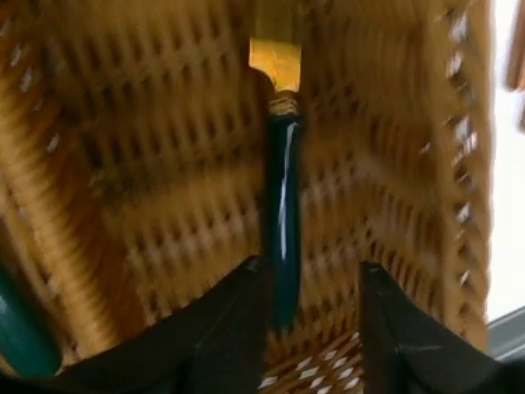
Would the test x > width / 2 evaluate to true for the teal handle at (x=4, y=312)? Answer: no
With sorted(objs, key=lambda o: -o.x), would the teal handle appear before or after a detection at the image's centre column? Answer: after
